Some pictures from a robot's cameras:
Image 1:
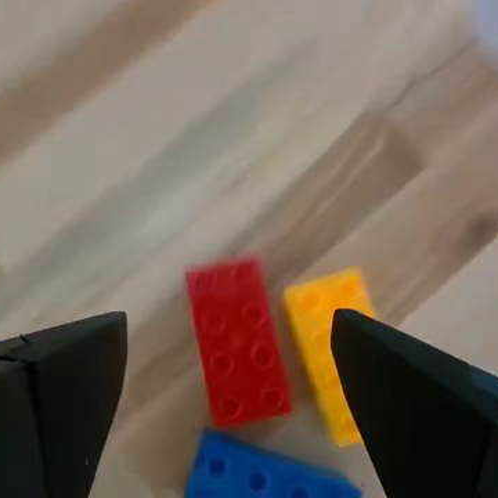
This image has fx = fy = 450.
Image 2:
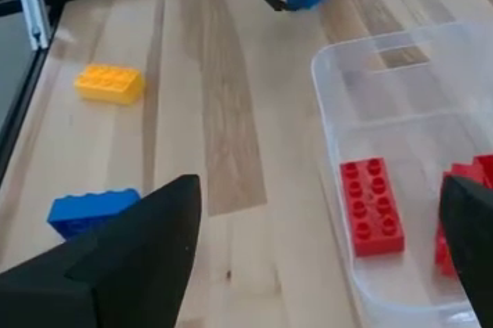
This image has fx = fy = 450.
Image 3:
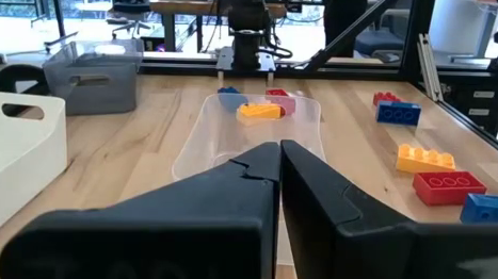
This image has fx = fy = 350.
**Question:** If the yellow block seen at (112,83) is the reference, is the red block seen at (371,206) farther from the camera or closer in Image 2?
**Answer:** closer

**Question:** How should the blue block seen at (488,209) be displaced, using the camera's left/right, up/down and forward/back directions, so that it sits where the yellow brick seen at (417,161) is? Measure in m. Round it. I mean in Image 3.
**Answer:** left 0.02 metres, up 0.03 metres, forward 0.10 metres

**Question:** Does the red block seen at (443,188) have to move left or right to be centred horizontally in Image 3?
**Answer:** left

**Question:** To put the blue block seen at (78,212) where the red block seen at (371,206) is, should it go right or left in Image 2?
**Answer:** right

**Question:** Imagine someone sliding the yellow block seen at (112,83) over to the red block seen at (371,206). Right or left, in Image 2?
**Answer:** right

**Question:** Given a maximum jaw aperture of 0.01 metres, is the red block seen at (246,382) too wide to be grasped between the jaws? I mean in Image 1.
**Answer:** yes

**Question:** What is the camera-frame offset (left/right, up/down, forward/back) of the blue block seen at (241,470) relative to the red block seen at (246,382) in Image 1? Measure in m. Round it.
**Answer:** left 0.00 metres, down 0.04 metres, back 0.01 metres

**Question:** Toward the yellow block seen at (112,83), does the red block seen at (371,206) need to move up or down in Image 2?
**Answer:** up

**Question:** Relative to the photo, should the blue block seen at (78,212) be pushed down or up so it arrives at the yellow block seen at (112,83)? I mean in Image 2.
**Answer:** up

